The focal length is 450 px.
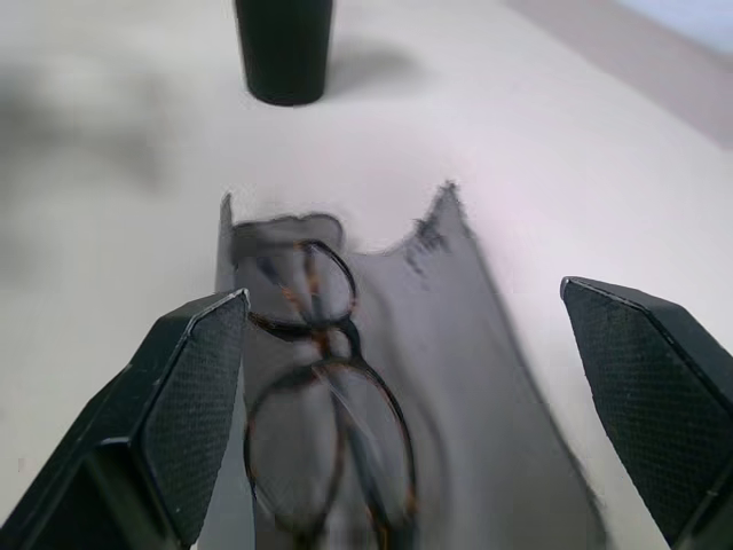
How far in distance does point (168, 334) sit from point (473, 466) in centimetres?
13.6

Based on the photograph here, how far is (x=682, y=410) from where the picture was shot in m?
0.065

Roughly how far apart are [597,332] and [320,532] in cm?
11.6

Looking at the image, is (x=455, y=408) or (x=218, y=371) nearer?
(x=218, y=371)

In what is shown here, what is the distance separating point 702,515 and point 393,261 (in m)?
0.176

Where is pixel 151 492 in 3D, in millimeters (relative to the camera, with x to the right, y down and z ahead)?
(-28, 29, 60)

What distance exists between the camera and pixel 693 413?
6.3 cm

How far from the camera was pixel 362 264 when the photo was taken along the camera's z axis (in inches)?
8.95

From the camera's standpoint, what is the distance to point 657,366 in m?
0.070

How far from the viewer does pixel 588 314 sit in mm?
93

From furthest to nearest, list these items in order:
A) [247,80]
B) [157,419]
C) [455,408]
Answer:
1. [247,80]
2. [455,408]
3. [157,419]

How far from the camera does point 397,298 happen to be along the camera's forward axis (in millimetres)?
216

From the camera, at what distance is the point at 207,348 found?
0.078 metres

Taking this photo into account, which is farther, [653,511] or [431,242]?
[431,242]

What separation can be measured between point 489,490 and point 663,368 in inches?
4.47

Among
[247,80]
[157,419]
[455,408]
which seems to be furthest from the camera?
[247,80]

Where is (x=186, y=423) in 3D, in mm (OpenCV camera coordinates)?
(-26, 22, 68)

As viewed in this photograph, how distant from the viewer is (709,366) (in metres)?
0.064

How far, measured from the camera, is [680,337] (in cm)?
6.9

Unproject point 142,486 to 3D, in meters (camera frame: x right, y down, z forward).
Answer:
(-0.029, 0.028, 0.059)

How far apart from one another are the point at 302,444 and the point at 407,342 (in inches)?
2.45

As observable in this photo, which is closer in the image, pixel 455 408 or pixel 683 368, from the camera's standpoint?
pixel 683 368
